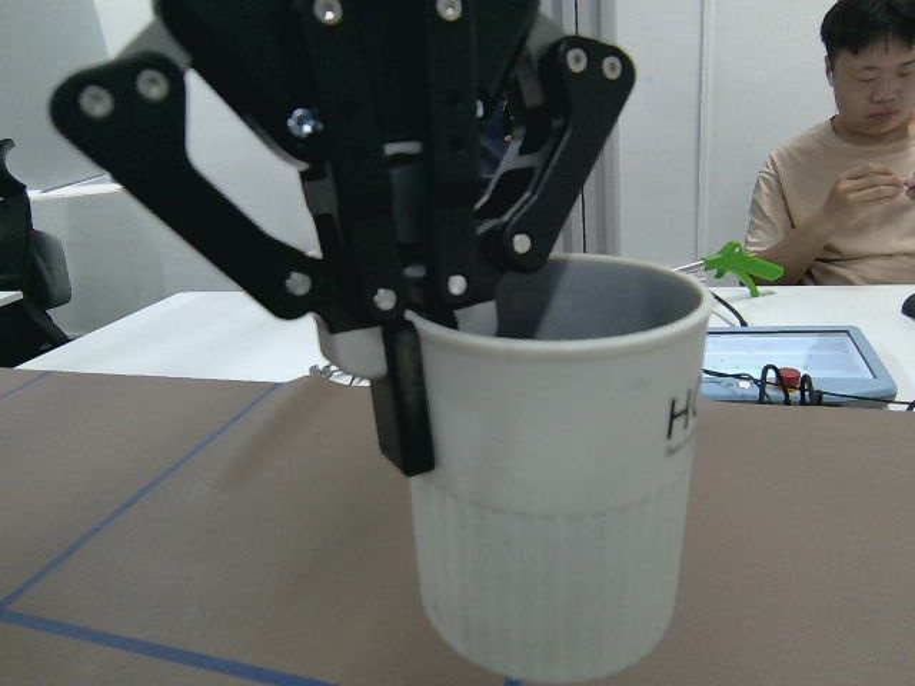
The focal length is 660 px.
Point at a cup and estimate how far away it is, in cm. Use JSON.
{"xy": [564, 385], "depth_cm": 13.4}
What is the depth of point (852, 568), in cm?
44.5
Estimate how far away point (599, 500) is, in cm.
14.4
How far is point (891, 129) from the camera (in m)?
1.308
